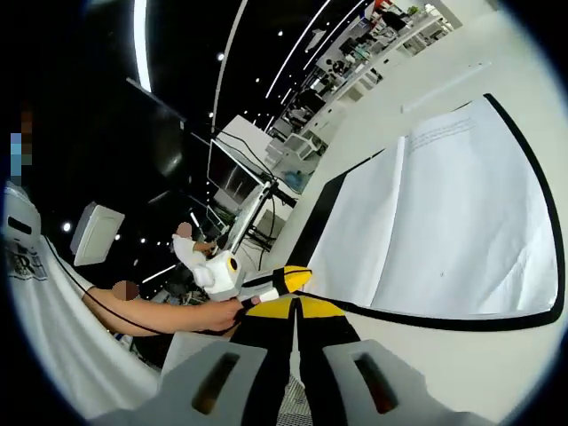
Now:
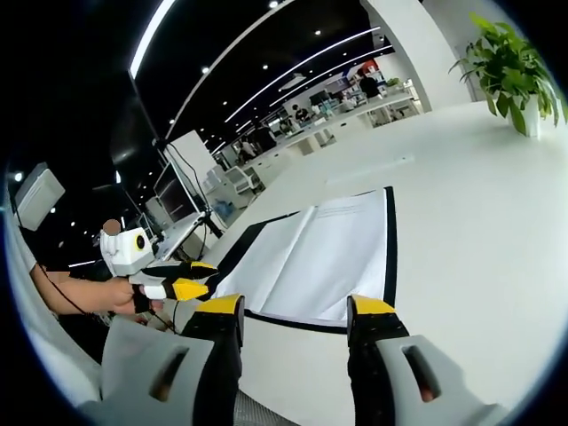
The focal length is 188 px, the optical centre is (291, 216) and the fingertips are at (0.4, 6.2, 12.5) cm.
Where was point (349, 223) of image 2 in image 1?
[465, 144]
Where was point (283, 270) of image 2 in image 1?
[395, 229]
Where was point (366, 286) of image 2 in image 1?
[536, 239]
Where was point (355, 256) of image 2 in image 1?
[500, 189]
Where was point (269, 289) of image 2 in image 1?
[380, 264]
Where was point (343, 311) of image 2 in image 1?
[517, 294]
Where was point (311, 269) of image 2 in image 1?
[441, 220]
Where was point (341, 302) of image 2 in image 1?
[511, 275]
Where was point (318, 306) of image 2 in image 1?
[473, 289]
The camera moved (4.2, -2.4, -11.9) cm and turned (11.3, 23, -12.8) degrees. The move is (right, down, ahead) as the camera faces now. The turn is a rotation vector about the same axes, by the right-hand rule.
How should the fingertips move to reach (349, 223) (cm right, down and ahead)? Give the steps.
Match in image 1: (465, 144)
Lens distortion: too large to triangulate
Estimated depth ≈ 34.3 cm
Right of the camera ≈ 10.9 cm
Down from the camera ≈ 1.2 cm
Offset = (right, down, depth) - fingertips = (10.9, 1.2, 34.3) - (0.4, 6.2, 12.5) = (10.5, -5.0, 21.8) cm
Is that point where the fingertips would close? no
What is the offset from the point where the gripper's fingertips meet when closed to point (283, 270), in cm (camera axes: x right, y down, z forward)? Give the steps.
Match in image 1: (395, 229)
Lens distortion: too large to triangulate
Estimated depth ≈ 33.3 cm
Right of the camera ≈ -1.5 cm
Down from the camera ≈ 9.7 cm
Offset = (right, down, depth) - fingertips = (-1.5, 9.7, 33.3) - (0.4, 6.2, 12.5) = (-1.9, 3.5, 20.8) cm
Is that point where the fingertips would close? no
